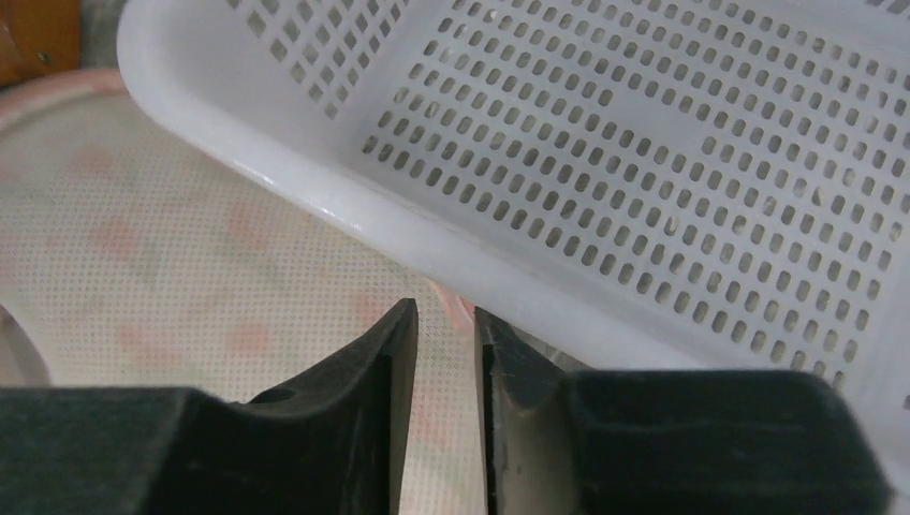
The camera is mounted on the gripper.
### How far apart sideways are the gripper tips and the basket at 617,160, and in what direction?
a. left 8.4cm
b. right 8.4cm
b

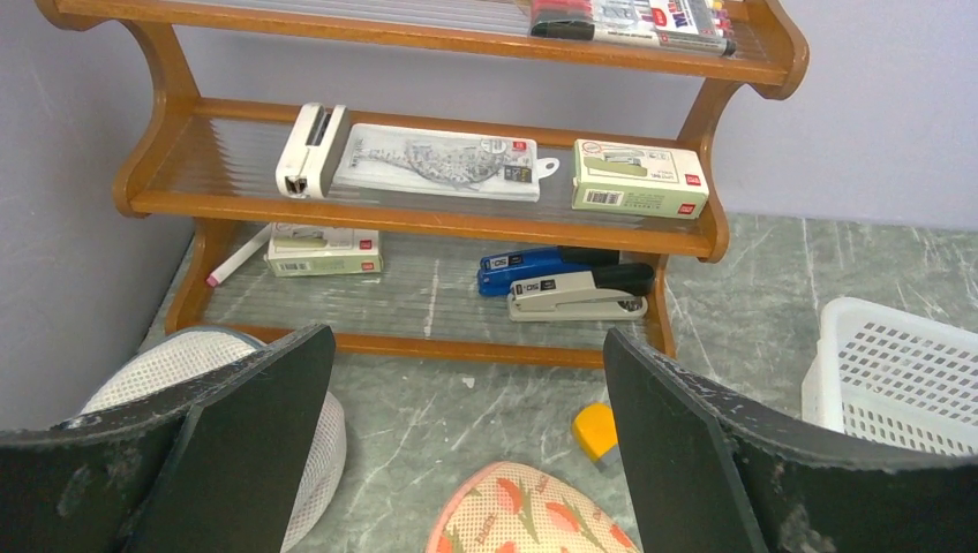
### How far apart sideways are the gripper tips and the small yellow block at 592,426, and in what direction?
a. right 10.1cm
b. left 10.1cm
a

